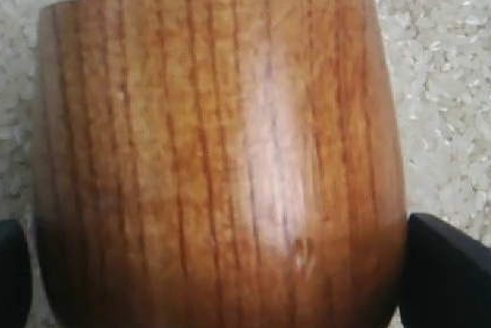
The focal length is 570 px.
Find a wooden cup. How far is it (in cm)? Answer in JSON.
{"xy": [217, 191], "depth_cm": 8.8}
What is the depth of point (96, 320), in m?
0.096
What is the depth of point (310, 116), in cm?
9.1
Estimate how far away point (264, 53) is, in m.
0.090
